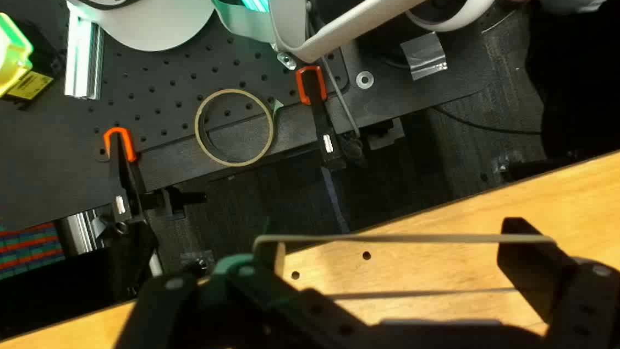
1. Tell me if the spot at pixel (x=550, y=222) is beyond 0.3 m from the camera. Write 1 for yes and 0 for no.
1
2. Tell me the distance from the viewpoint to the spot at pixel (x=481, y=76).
About 46.9 cm from the camera.
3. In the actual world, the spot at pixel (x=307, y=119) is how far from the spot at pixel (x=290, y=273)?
About 18.7 cm, straight-line.
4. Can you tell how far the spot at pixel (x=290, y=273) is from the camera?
Its depth is about 45.3 cm.
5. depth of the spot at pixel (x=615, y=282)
It's roughly 10.9 cm from the lens.
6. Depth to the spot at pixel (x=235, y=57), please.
The camera is 50.7 cm from the spot at pixel (x=235, y=57).
